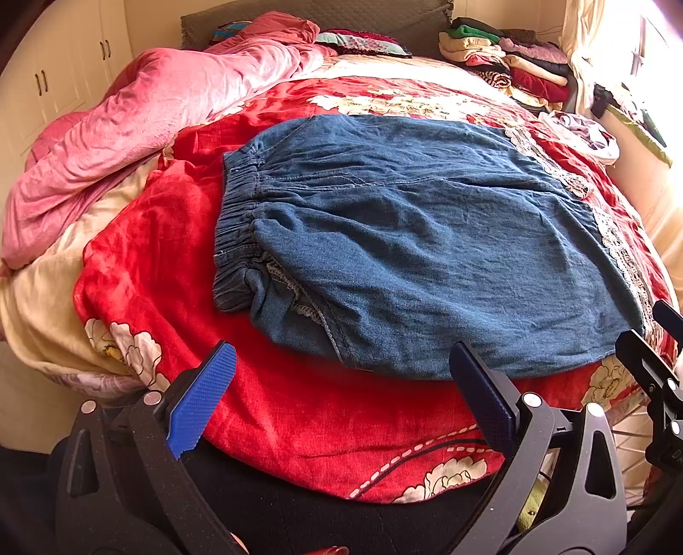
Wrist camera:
Question: Depth reading at the red flowered blanket @ (299, 405)? (Unit: cm) Roughly is fine. Return JSON.
Answer: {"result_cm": 15}

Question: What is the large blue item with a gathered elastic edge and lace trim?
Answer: A denim garment

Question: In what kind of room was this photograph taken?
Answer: The photograph was taken in a bedroom.

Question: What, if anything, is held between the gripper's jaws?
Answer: Nothing

